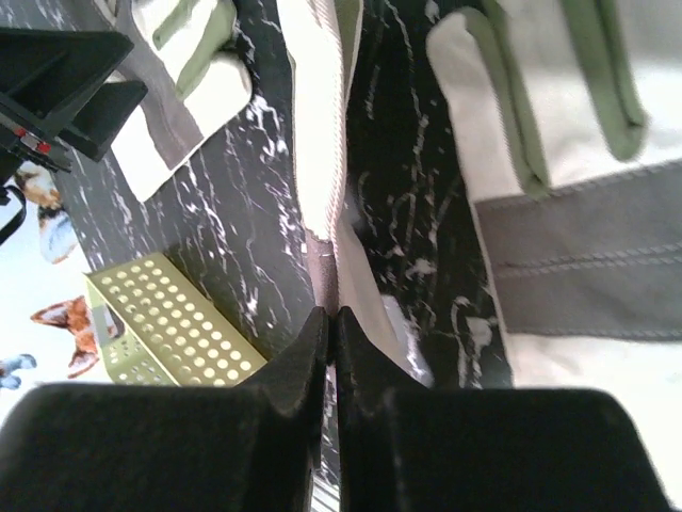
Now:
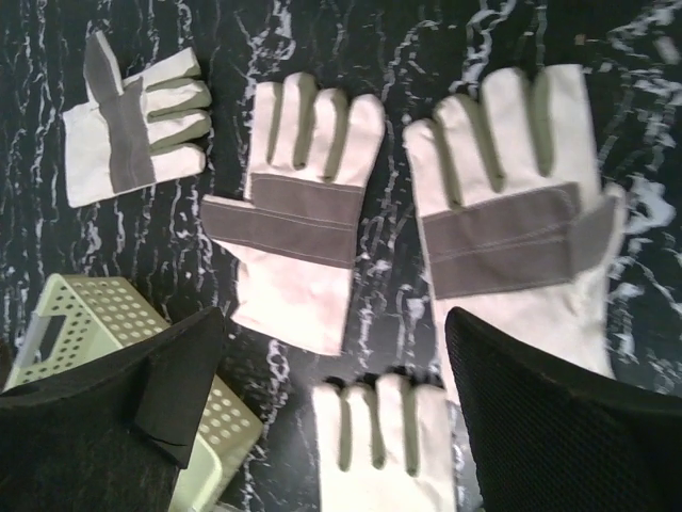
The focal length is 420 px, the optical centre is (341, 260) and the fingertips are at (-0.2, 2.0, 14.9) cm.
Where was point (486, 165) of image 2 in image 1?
[600, 103]
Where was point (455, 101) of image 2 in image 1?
out of view
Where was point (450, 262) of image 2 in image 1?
[528, 281]
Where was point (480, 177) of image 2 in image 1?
[586, 128]
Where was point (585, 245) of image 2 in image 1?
out of view
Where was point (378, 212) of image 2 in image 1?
[408, 187]
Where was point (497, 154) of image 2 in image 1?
[627, 73]
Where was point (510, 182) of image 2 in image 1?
[655, 137]
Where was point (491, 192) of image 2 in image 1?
[611, 159]
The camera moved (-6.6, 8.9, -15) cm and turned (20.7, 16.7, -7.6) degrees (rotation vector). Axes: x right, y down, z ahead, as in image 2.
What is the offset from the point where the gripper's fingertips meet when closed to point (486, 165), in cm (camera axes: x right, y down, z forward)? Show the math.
Match in image 1: (600, 103)
Lens distortion: small
With the camera's turn undone = (600, 103) rotated by (-20.7, -16.7, 7.6) degrees = (451, 293)
Parallax in y = 293 − 165 = 128 px
Pixels from centre = 293 − 260 = 33 px
Depth = (focal length × move down − pixels from centre × move ahead) ÷ parallax = (420 × 8.9 − 33 × (-15)) ÷ 128 = (3738 − (-495)) ÷ 128 = 4233 ÷ 128 = 33.1 cm
Right of the camera = (x − centre x) × depth ÷ focal length = (486 − 341) × 33.1 ÷ 420 = 11.4 cm
Down from the camera = (y − centre y) × depth ÷ focal length = (165 − 260) × 33.1 ÷ 420 = -7.5 cm
From the fingertips = (right, down, depth) − fingertips = (11.4, -7.5, 33.1) − (-0.2, 2.0, 14.9) = (11.6, -9.5, 18.2) cm
Would the fingertips close on that exact spot? no
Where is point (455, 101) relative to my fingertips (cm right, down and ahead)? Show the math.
Match in image 1: out of view, so can't triangulate
Estimated depth ≈ 33.7 cm
Right of the camera ≈ 9.2 cm
Down from the camera ≈ -12.9 cm
From the fingertips = (right, down, depth) − fingertips = (9.2, -12.9, 33.7) − (-0.2, 2.0, 14.9) = (9.4, -14.9, 18.8) cm
Would the fingertips close on that exact spot? no
